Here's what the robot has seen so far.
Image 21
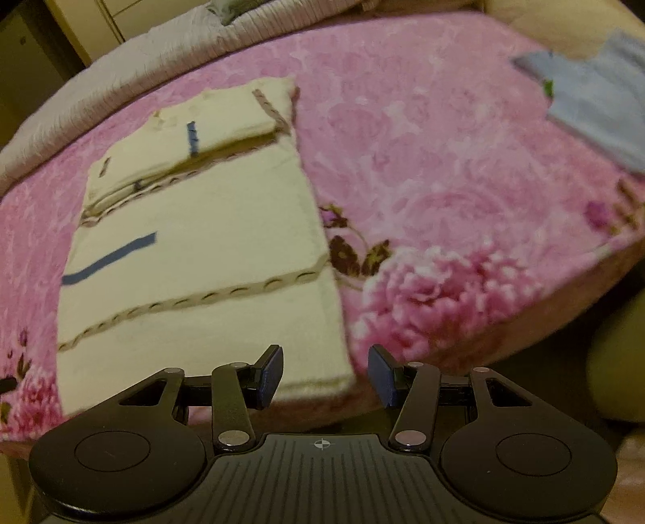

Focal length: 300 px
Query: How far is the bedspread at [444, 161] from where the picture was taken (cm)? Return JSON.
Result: {"value_cm": 34.5}
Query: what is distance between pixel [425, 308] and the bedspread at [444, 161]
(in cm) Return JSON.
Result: {"value_cm": 20.2}
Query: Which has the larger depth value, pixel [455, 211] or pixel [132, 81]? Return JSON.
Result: {"value": "pixel [132, 81]"}
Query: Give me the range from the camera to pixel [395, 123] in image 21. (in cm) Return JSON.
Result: {"value_cm": 39.1}
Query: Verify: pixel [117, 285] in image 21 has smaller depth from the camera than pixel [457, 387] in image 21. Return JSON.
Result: {"value": false}
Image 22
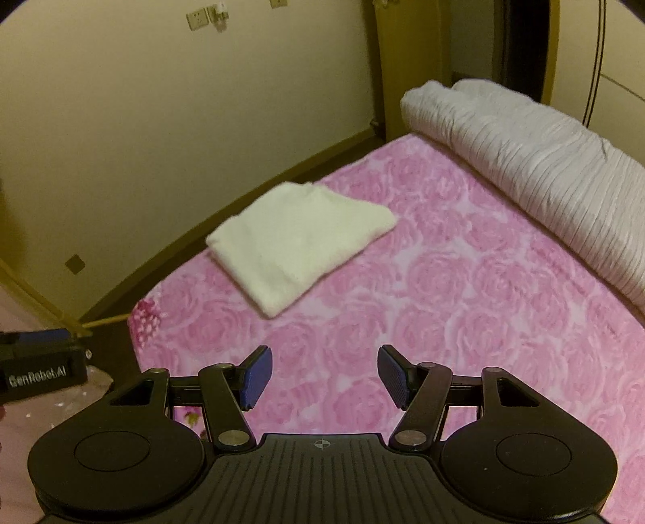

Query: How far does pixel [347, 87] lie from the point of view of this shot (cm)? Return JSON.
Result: {"value_cm": 151.8}
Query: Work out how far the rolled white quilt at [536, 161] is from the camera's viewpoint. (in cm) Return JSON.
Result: {"value_cm": 49.2}
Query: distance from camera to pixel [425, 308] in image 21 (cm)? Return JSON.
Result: {"value_cm": 28.0}
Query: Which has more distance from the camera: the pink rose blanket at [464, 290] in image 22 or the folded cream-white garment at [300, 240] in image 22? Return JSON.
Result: {"value": "folded cream-white garment"}
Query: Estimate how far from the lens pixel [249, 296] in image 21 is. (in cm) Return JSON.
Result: {"value_cm": 30.8}
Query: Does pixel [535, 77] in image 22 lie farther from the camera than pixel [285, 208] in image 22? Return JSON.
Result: {"value": true}
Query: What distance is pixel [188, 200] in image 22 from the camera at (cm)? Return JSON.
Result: {"value_cm": 137.4}
